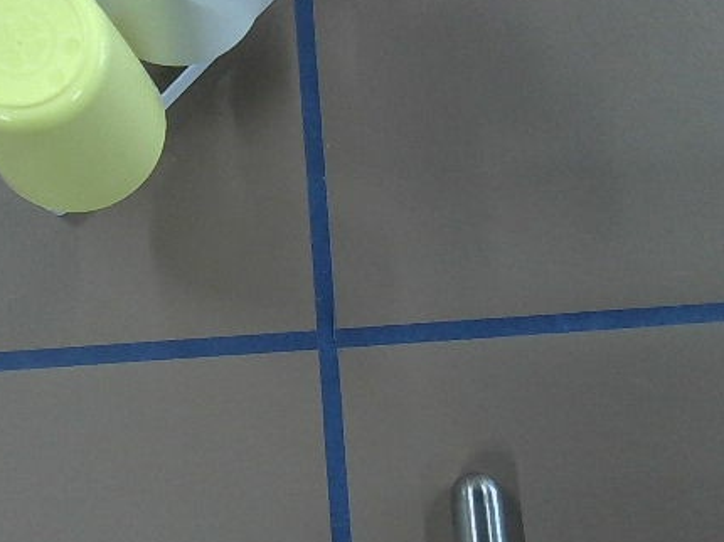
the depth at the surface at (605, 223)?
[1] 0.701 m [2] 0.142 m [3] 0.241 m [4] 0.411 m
[4] 0.411 m
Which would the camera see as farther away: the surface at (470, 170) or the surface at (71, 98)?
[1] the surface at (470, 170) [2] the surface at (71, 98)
[1] the surface at (470, 170)
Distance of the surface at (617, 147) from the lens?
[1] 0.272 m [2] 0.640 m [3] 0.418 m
[3] 0.418 m
